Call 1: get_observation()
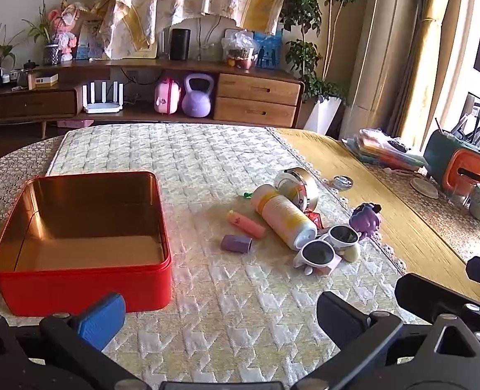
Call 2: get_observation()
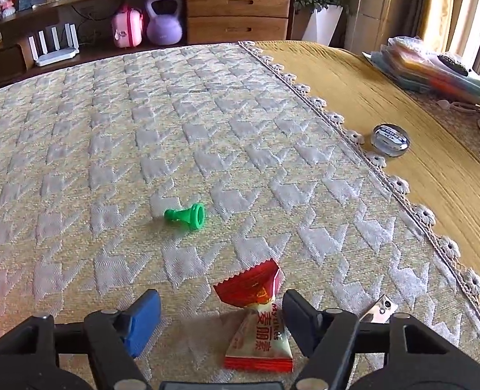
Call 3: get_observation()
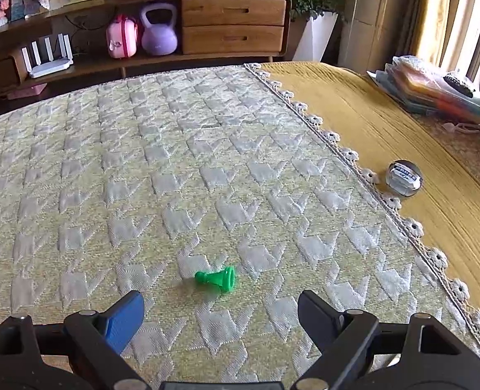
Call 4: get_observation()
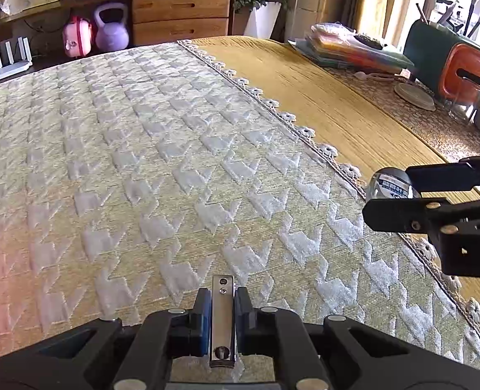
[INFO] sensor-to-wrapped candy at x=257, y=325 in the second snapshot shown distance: 13.4 cm
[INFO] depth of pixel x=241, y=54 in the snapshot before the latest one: 143.0 cm
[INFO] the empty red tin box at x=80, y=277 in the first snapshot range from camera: 23.9 cm
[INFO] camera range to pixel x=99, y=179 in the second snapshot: 22.5 cm
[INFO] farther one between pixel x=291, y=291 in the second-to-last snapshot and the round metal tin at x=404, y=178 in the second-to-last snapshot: the round metal tin at x=404, y=178 in the second-to-last snapshot
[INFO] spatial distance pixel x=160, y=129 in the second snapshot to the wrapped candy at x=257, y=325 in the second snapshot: 20.3 cm
